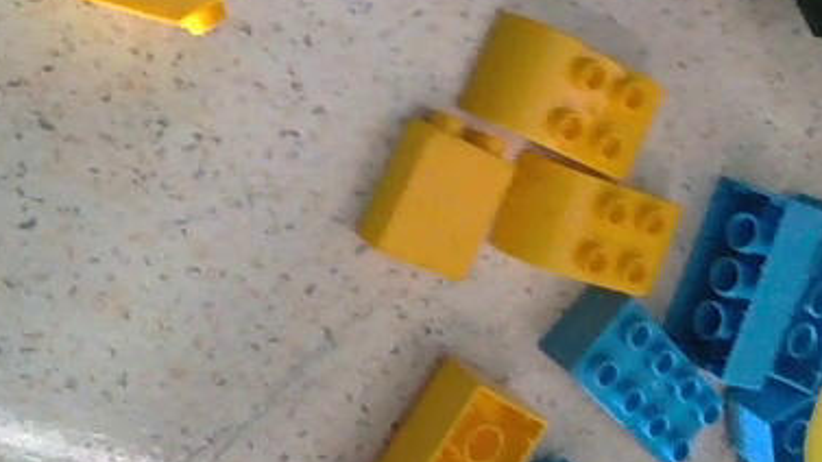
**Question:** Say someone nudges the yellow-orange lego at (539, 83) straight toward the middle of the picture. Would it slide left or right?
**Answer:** left

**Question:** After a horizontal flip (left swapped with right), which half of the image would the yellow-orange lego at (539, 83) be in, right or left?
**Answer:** left

